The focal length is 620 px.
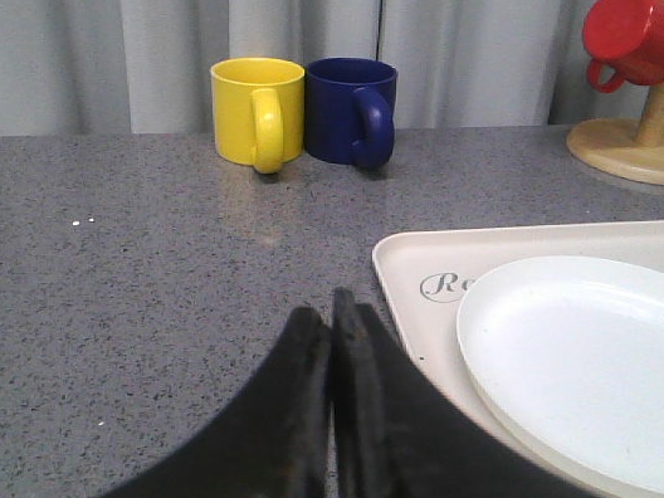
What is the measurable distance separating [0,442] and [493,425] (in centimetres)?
24.1

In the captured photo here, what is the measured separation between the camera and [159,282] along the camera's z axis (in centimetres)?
41.7

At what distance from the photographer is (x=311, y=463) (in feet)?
0.245

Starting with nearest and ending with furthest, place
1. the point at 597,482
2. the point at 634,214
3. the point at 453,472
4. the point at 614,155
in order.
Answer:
1. the point at 453,472
2. the point at 597,482
3. the point at 634,214
4. the point at 614,155

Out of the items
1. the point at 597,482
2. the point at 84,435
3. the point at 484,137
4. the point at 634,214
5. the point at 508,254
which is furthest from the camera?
the point at 484,137

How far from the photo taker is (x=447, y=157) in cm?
61.0

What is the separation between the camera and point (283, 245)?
1.512 ft

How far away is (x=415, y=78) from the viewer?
64.9 cm

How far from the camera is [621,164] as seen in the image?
582 mm

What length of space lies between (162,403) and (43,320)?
109 millimetres

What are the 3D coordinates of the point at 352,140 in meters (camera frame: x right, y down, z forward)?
(0.019, -0.102, 0.572)

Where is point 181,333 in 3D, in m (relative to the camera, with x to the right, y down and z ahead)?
(-0.090, 0.050, 0.374)

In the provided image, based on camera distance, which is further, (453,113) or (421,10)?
(453,113)

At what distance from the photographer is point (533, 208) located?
0.524 meters

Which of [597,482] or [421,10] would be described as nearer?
[597,482]

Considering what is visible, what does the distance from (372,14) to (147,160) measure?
264 mm

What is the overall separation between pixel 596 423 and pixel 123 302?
28.3 cm

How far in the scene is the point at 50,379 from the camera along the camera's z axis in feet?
1.116

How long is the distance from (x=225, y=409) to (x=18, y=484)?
0.256m

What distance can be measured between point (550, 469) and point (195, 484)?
0.896 feet

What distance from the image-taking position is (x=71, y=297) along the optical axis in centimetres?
40.1

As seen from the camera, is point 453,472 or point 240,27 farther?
point 240,27

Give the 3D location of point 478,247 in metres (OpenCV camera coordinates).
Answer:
(0.110, -0.002, 0.466)
